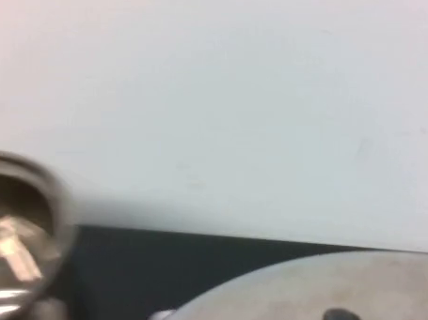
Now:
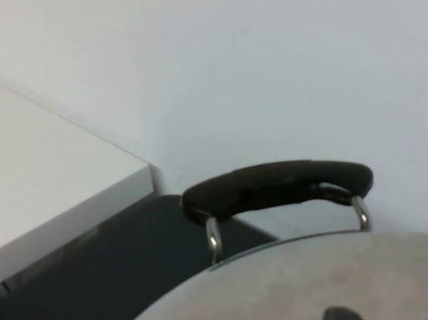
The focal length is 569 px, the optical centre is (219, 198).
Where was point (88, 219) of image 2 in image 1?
out of view
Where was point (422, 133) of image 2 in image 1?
out of view
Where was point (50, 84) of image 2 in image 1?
out of view
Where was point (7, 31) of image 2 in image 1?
out of view
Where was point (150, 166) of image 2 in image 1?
out of view
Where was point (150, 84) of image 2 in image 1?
out of view
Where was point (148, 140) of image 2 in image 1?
out of view
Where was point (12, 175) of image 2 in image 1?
out of view
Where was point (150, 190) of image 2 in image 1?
out of view
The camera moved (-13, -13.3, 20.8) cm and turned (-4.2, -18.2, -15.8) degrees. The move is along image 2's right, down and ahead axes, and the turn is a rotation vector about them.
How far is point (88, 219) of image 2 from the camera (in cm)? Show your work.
Same point in image 1: out of view, so can't triangulate
Depth by eye ≈ 51.9 cm
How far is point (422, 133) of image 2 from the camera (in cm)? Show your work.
Same point in image 1: out of view, so can't triangulate
Depth by eye ≈ 34.8 cm
